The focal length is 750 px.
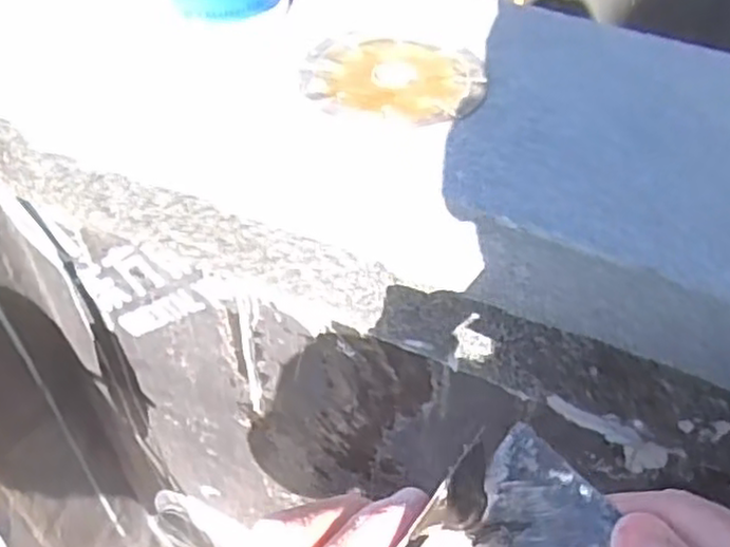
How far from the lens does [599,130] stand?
1.331 ft

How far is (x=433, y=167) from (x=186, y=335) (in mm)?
346

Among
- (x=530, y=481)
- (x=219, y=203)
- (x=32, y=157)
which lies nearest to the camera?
(x=530, y=481)

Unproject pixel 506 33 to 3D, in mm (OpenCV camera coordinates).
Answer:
(88, -150, 468)

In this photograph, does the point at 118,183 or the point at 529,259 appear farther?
the point at 118,183

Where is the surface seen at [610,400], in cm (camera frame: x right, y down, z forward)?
(14.1, 7.3, 43.0)

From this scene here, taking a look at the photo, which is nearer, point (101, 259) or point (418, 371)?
point (418, 371)

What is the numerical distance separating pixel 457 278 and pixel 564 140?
0.093 meters

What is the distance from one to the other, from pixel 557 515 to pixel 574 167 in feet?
0.655

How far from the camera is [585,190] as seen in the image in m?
0.374

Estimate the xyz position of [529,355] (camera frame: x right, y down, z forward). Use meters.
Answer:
(0.095, 0.047, 0.433)

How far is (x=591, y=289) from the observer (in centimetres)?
36.6

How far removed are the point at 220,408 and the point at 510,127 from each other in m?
0.448

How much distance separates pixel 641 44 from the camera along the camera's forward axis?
1.521ft

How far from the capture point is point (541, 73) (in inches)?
17.27

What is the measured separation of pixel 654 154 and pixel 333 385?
31.3cm

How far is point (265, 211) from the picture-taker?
45.5cm

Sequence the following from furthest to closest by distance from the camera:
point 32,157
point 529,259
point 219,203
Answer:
point 32,157, point 219,203, point 529,259

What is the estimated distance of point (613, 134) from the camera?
1.325 ft

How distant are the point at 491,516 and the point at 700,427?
21.6 centimetres

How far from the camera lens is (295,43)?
44.8 centimetres

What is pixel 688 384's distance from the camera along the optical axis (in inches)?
15.26

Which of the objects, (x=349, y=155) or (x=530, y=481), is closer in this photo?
(x=530, y=481)
